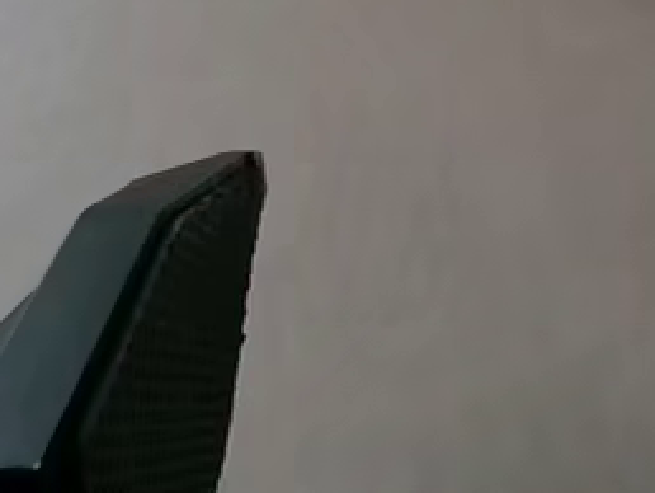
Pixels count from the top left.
Taking depth into account, point (72, 364) and point (641, 204) are ninety-nine millimetres apart.
Measured from the camera, point (72, 364) is sixty-eight millimetres away.
Of point (227, 326) and point (641, 204), the shallower in depth is point (227, 326).
distance from point (359, 379) to point (549, 392) is roughly twenty-five millimetres
Point (503, 69) sits one hundred sixty-six millimetres from the camera.
Point (478, 308) and point (503, 69) are forty-eight millimetres apart.
The depth of point (359, 379) is one hundred thirty-five millimetres.
